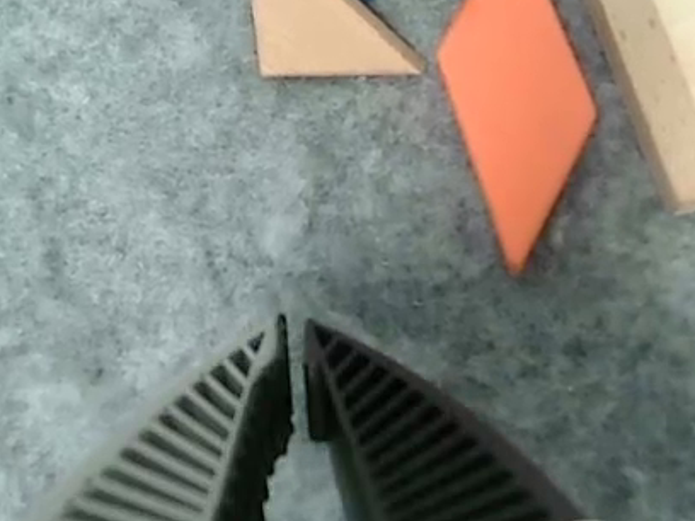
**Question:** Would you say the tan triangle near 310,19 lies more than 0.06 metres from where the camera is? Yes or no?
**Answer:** yes

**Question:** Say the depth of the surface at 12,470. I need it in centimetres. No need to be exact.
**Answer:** 15

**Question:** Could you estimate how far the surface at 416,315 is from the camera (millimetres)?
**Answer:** 141

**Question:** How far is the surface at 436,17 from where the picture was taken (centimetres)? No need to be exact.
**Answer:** 15

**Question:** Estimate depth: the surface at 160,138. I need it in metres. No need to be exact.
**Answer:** 0.15

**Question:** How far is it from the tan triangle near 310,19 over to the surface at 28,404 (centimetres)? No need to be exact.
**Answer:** 9

